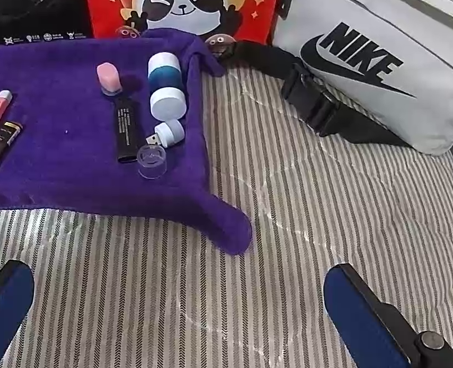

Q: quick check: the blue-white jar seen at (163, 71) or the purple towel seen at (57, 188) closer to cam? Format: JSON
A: {"estimate": "purple towel"}
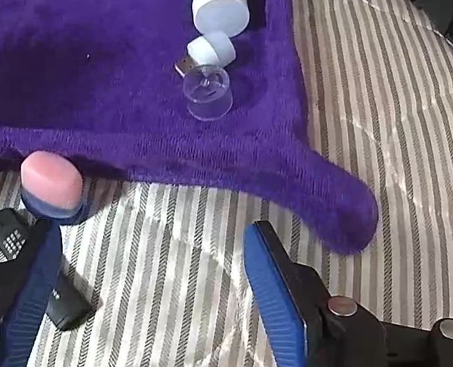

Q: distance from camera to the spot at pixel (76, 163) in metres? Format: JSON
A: {"estimate_m": 0.193}
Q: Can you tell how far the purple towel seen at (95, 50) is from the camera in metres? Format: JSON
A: {"estimate_m": 0.252}
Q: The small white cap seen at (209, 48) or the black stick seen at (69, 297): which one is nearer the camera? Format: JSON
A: {"estimate": "black stick"}
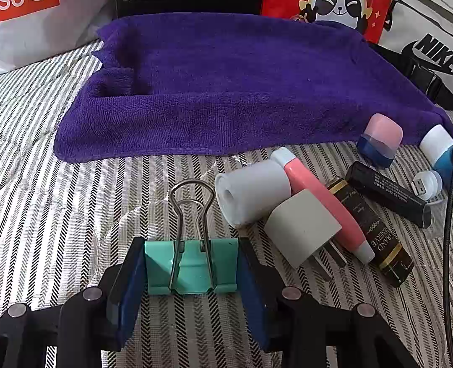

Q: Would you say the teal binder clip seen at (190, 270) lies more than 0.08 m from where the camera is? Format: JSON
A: {"estimate": true}
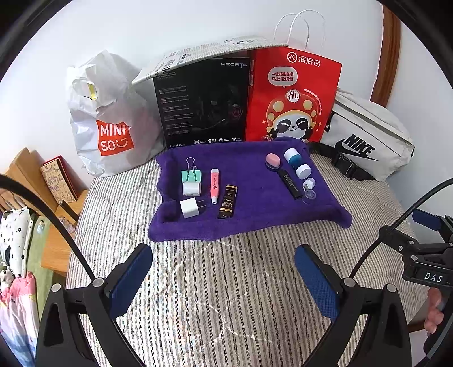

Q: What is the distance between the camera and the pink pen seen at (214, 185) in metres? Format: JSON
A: {"estimate_m": 0.345}
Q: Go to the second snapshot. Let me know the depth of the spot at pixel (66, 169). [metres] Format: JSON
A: {"estimate_m": 0.183}
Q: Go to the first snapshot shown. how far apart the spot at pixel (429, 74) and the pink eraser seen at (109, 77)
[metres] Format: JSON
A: {"estimate_m": 0.335}
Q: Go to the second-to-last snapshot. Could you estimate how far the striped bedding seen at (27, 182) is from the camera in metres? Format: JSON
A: {"estimate_m": 0.136}
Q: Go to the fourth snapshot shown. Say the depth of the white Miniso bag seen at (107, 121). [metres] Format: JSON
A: {"estimate_m": 0.254}
